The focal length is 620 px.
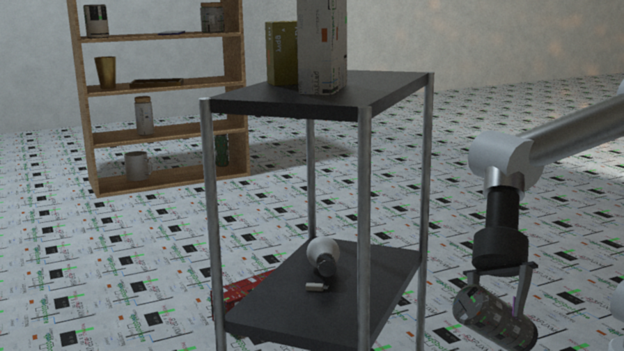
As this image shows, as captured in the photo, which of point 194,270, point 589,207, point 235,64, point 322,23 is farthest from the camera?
point 235,64

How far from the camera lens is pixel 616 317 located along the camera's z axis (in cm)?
113.4

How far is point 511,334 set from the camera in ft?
2.96

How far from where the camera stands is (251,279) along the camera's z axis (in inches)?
53.58

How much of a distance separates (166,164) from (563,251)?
1609mm

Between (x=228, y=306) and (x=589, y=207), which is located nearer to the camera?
(x=228, y=306)

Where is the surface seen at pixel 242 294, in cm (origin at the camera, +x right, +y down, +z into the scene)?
(-14.5, 25.0, 129.2)

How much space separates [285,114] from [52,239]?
4.562 ft

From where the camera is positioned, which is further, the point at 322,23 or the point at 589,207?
the point at 589,207

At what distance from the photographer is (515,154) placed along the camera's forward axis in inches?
39.44

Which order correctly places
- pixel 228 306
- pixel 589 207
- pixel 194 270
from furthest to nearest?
pixel 589 207, pixel 194 270, pixel 228 306

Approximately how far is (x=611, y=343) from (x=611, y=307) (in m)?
0.08

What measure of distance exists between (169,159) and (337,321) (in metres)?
2.04

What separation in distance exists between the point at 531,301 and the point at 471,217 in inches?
21.49

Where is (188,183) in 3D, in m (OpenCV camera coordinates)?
(-0.461, 0.030, 2.300)

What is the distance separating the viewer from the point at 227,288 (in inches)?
52.00

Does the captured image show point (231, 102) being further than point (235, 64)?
No

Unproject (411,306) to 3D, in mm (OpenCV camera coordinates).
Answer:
(222, 293, 1377)

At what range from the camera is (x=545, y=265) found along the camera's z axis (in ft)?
5.15

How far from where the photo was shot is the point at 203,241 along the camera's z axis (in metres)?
1.77

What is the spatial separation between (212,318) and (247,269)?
0.26m

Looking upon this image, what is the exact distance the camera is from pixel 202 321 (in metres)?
1.33

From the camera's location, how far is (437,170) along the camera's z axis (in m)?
2.44
